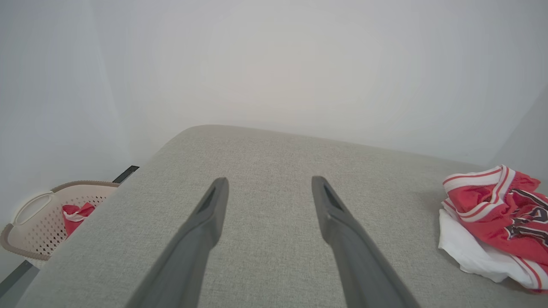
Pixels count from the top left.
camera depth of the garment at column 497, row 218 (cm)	24.7
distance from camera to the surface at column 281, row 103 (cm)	65.5
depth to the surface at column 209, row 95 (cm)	65.9
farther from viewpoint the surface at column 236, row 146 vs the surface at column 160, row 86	surface at column 160, row 86
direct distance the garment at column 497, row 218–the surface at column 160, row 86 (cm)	80.4
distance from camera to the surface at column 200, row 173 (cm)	35.3
